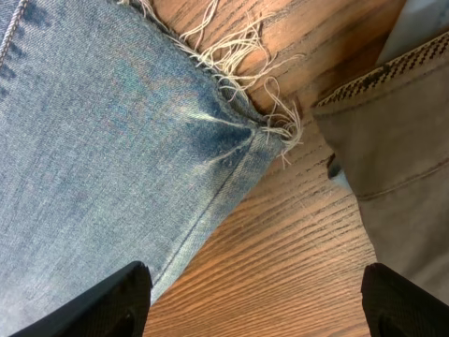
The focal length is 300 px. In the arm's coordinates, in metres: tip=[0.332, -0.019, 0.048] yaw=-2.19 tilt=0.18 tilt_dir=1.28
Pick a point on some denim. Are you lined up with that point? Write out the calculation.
Denim: at (115, 155)
Spot straight below the gripper: (276, 186)
Gap right in the picture ~ -0.082 m
Gap up in the picture ~ 0.008 m
Picture right, in the arm's axes = (cos(yaw), sin(yaw)) = (cos(-2.19), sin(-2.19)) = (-0.580, -0.814)
Picture up, in the arm's axes = (-sin(yaw), cos(yaw)) = (0.814, -0.580)
Move = gap right * picture right + gap up * picture up = -0.082 * (-0.580, -0.814) + 0.008 * (0.814, -0.580) = (0.054, 0.062) m
New position = tip + move = (0.332, -0.019) + (0.054, 0.062) = (0.386, 0.043) m
Distance to move = sqrt(0.054**2 + 0.062**2) = 0.082 m
Lined up (within 0.02 m)? 0.082 >= 0.02, so no
